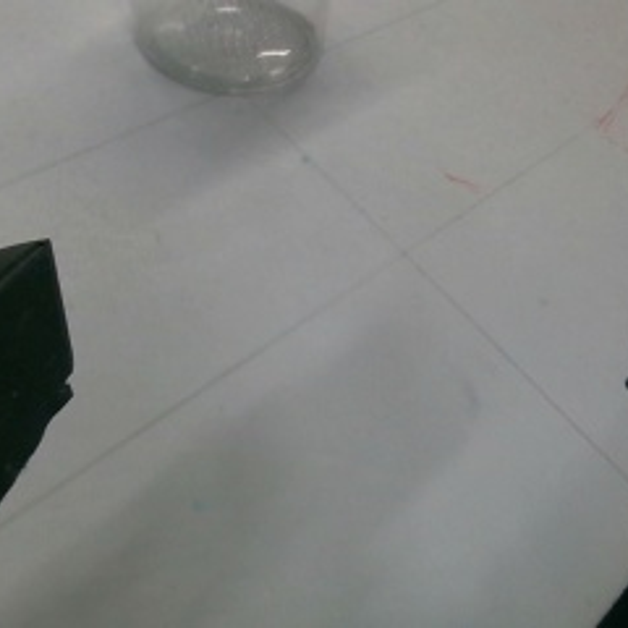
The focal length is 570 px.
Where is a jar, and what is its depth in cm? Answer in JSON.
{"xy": [226, 43], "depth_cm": 22.5}
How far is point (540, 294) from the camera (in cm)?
18.7
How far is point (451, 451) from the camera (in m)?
0.155
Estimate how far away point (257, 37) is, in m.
0.229
